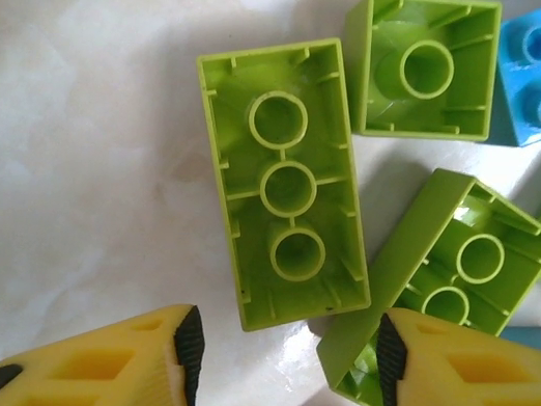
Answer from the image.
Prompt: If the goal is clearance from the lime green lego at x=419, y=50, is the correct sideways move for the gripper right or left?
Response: left

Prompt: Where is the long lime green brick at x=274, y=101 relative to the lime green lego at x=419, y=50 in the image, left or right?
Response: left

